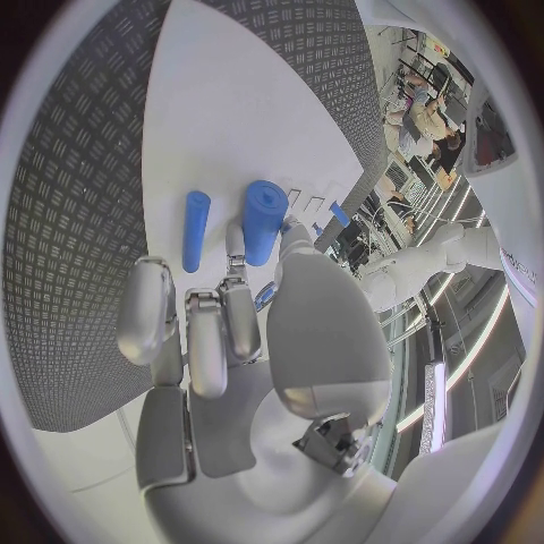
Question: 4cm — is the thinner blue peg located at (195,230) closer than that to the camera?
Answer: no

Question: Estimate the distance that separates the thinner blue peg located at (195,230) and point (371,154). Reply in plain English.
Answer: My estimate is 36.4cm.

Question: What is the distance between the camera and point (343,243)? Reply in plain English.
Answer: Roughly 172.0cm.

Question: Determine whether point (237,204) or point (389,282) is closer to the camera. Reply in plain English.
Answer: Point (237,204) is closer.

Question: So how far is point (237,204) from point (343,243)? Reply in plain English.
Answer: About 188.9cm apart.

